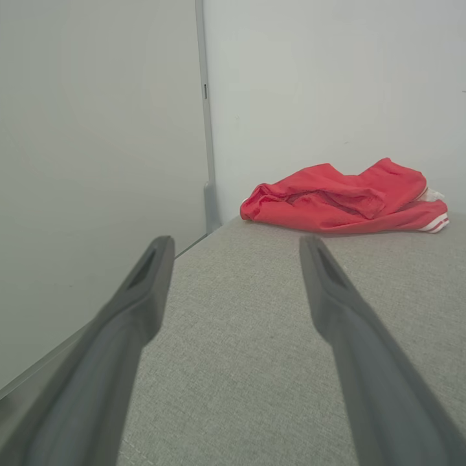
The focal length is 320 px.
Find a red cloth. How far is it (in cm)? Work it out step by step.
Pixel: (323, 201)
Endpoints: (248, 198), (422, 194)
Size in pixels = √((422 − 248)² + (198 − 194)²) = 174 px
Real size ≈ 25.5 cm
Depth = focal length × real size / size in pixels = 320 × 25.5 / 174 = 46.9 cm
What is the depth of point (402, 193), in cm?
44.9
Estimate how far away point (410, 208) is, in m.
0.422
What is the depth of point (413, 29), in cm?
57.5
